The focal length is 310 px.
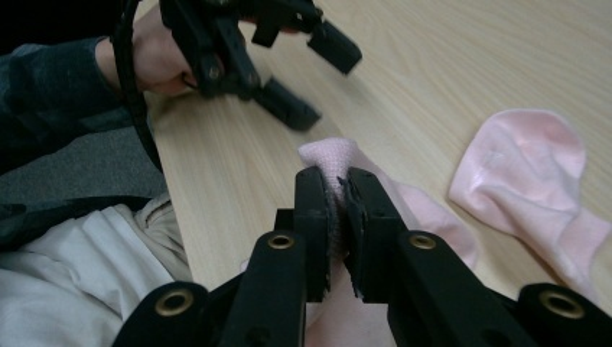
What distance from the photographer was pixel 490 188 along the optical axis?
0.688 ft

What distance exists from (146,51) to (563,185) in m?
0.303

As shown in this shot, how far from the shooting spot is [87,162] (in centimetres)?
125.0

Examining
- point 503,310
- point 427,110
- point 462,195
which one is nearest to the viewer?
point 503,310

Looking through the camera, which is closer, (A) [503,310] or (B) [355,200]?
(A) [503,310]

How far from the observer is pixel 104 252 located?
269 mm

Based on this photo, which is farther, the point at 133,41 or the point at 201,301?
the point at 133,41

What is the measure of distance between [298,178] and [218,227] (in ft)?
0.515

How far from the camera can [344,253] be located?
9.3 centimetres

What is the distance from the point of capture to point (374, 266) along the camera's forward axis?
0.077 m

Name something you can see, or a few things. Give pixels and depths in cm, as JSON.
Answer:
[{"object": "pink sock", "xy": [339, 164], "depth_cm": 10.2}]

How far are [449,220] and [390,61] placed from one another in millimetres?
176

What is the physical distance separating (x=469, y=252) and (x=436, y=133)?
101mm

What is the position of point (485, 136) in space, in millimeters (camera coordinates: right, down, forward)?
(136, -28, 235)

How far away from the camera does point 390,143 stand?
0.258m

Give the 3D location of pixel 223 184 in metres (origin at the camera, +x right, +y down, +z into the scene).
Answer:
(-0.066, 0.008, 0.253)

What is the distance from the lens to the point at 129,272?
0.256 meters

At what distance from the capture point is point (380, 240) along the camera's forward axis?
0.076 m
